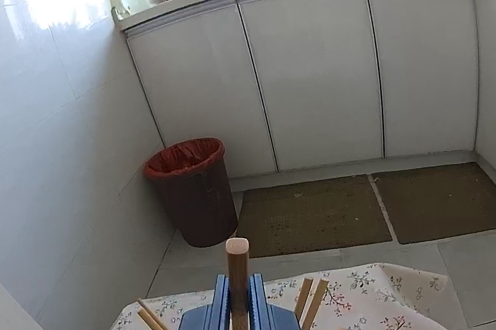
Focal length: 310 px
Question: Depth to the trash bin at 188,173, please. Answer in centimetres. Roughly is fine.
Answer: That's 85 centimetres.

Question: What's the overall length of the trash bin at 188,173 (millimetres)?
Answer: Somewhere around 368 millimetres.

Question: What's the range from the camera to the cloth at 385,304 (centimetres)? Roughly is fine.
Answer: 39 centimetres or so.

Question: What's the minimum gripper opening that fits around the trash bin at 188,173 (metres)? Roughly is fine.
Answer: 0.22 metres, roughly.

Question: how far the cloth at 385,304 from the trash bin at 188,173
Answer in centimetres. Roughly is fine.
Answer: Roughly 63 centimetres.

